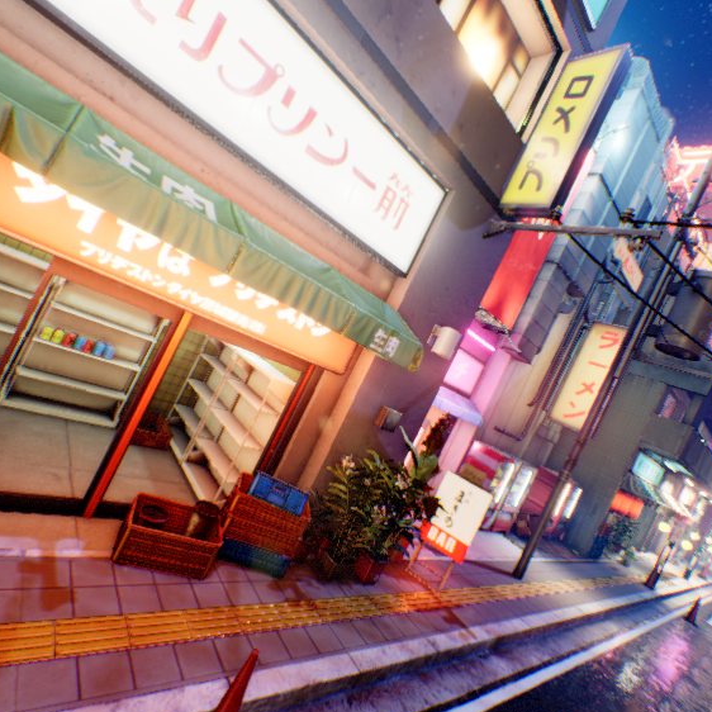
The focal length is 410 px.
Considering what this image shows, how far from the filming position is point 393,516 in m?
5.75

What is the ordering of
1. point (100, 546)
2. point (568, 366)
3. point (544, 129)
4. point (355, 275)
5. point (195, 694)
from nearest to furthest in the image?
1. point (195, 694)
2. point (100, 546)
3. point (355, 275)
4. point (544, 129)
5. point (568, 366)

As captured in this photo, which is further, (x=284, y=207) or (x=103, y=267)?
(x=284, y=207)

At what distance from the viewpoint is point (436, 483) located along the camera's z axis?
11.2 meters

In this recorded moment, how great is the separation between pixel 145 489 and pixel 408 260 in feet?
15.1

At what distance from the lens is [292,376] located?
602 cm

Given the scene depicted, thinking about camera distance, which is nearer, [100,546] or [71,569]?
[71,569]

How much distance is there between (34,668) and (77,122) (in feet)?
12.0

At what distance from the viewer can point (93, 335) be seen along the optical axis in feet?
20.9

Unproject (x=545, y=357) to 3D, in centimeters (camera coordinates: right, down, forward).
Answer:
(569, 4, 1212)

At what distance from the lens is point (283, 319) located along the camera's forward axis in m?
4.82

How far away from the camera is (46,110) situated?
8.94 ft

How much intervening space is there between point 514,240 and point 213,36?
7.54 metres

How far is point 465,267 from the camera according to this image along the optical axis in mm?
6104

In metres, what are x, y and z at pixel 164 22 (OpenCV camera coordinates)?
(-1.57, -2.73, 3.24)

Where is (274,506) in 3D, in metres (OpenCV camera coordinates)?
(-0.95, 1.73, 4.76)

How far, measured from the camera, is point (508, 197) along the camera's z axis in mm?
6047

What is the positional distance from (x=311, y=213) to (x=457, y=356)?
21.7 ft

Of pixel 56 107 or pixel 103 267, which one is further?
pixel 103 267

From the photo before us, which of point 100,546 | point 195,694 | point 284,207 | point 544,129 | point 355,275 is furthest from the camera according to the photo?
point 544,129

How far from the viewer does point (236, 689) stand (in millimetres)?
2781

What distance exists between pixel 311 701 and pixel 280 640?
542 mm

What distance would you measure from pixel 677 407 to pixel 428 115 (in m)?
18.2
